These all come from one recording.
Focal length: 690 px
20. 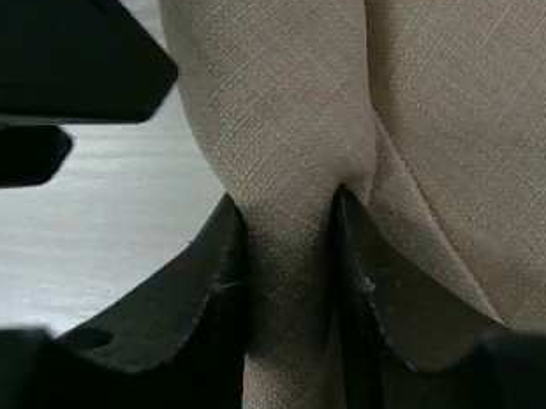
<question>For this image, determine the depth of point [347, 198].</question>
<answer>Roughly 13.7 centimeters.</answer>
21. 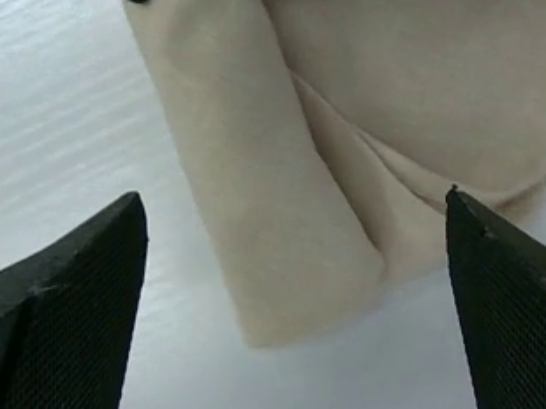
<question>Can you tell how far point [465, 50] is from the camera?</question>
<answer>Looks like 22.1 centimeters.</answer>
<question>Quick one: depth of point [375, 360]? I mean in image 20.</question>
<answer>That's 8.7 centimeters.</answer>
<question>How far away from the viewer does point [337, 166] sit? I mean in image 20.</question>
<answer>Approximately 13.5 centimeters.</answer>
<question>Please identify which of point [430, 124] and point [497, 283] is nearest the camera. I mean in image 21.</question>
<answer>The nearer one is point [497, 283].</answer>
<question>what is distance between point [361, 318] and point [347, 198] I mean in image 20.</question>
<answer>Just about 3.9 centimeters.</answer>
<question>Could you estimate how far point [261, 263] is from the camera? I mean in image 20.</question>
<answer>Somewhere near 13.9 centimeters.</answer>
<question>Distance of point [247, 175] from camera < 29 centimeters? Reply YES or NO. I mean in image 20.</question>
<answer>YES</answer>
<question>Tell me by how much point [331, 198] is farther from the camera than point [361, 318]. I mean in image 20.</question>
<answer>The gap is 3.6 centimeters.</answer>
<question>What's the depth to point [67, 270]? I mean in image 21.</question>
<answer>11.0 centimeters, roughly.</answer>
